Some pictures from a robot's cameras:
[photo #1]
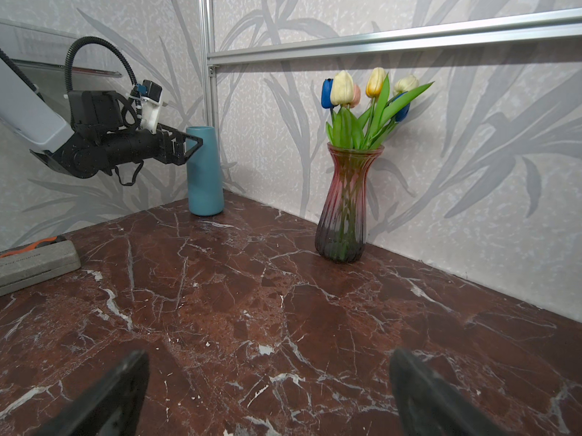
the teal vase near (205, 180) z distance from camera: 624 millimeters.
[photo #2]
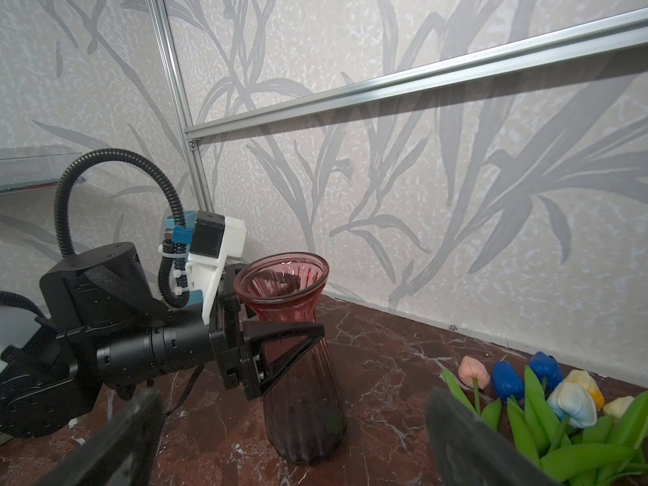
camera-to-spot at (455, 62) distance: 386 millimeters.
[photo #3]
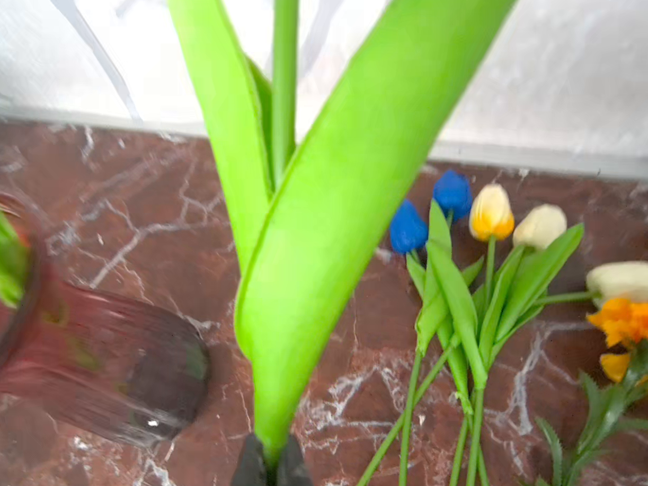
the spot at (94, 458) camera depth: 288 millimeters.
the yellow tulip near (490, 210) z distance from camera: 331 millimeters.
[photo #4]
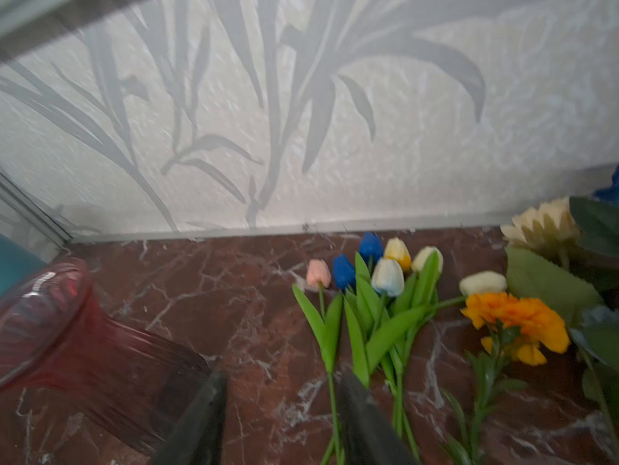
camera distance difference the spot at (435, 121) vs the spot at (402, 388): 75 millimeters.
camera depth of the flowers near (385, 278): 320 millimeters.
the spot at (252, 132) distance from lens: 405 millimeters.
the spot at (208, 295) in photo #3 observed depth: 351 millimeters.
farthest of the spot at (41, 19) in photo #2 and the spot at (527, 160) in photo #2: The spot at (41, 19) in photo #2.
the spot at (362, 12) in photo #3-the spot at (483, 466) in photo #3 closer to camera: The spot at (483, 466) in photo #3.
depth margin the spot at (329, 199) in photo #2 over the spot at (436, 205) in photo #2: 112 millimeters.
